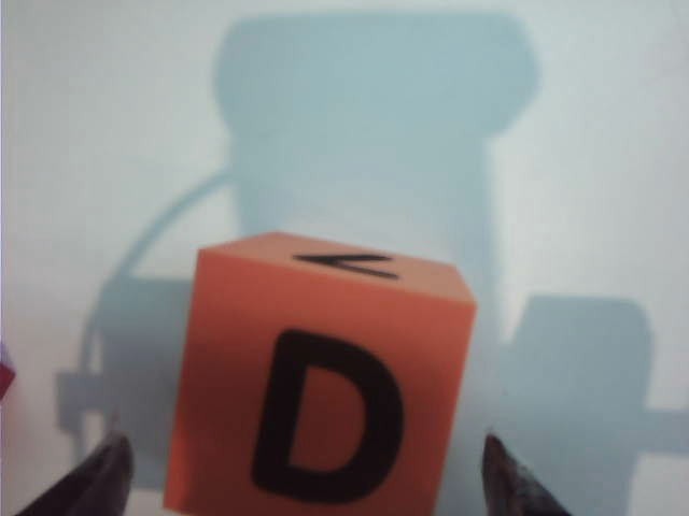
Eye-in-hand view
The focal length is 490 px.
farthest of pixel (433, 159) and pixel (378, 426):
pixel (433, 159)
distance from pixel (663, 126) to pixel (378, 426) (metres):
0.105
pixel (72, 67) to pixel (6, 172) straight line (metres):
0.038
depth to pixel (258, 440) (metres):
0.090
